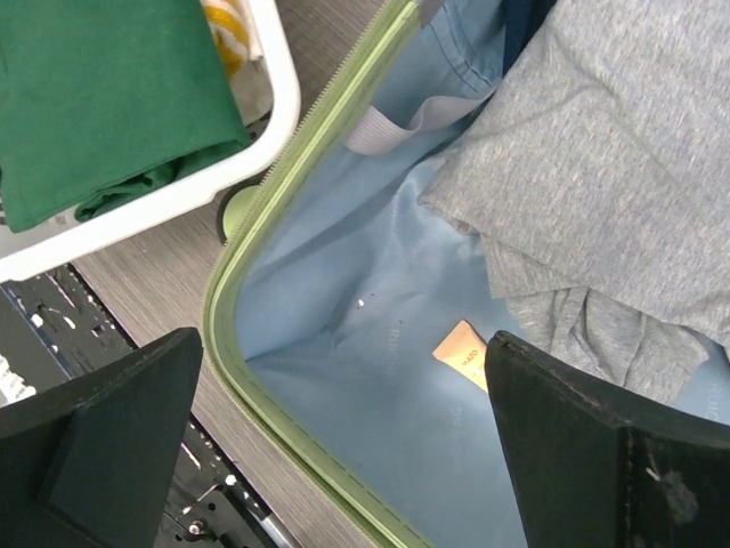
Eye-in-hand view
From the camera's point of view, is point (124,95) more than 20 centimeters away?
Yes.

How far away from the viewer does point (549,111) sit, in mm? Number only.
259

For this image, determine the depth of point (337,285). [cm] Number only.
30.9

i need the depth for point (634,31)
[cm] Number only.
23.6

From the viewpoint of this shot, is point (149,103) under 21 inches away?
Yes.

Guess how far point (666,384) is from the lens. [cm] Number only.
25.2

